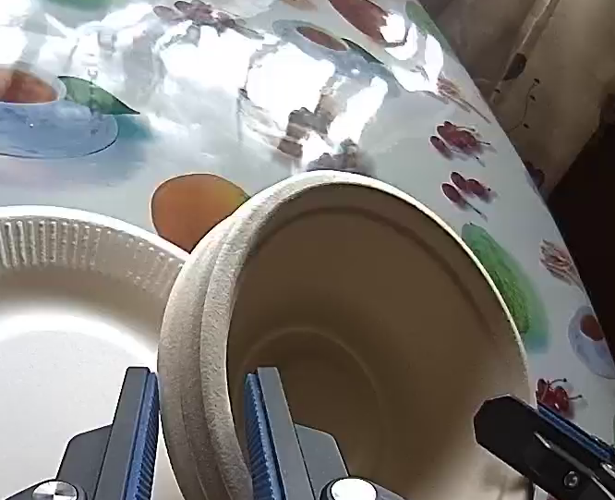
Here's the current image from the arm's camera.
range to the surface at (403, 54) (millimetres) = 538
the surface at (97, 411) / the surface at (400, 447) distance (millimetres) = 106
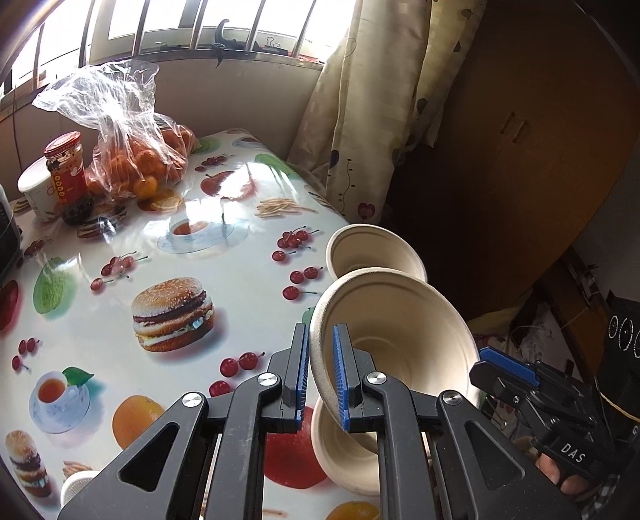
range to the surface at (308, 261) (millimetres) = 327
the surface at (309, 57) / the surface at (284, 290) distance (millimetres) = 696
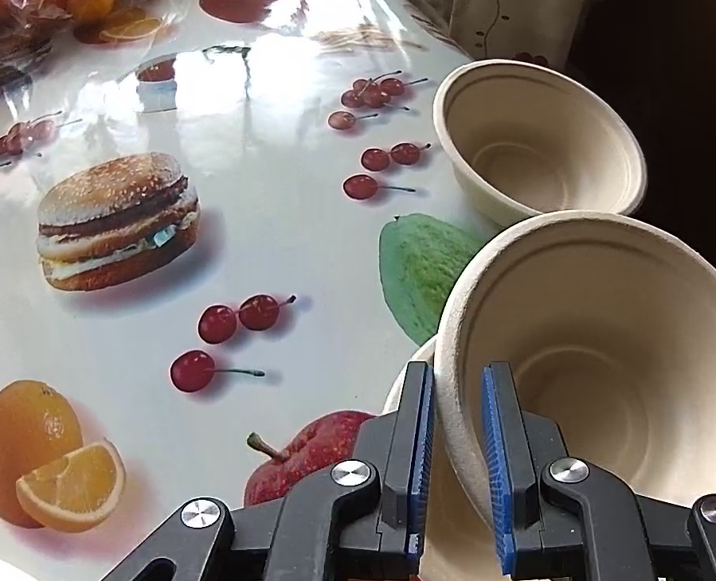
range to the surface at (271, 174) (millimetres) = 271
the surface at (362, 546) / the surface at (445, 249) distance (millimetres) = 208
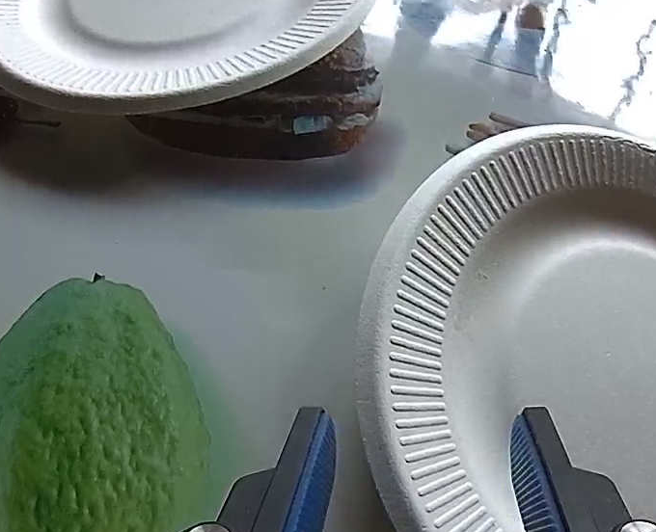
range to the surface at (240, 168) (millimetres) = 189
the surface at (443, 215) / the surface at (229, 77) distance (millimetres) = 83
